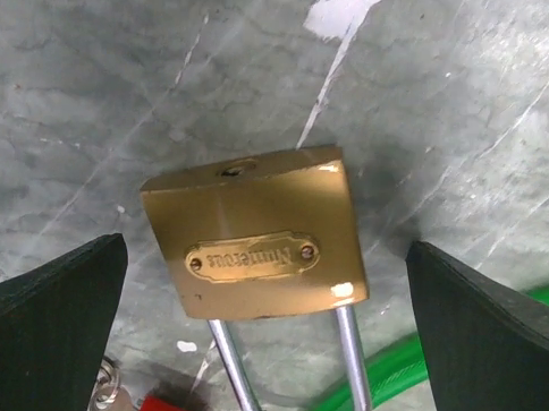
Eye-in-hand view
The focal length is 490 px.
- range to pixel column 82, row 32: 12.4 cm
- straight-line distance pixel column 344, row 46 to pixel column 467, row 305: 6.8 cm
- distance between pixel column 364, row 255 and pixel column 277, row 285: 3.3 cm
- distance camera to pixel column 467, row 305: 10.2 cm
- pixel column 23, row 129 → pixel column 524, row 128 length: 13.9 cm
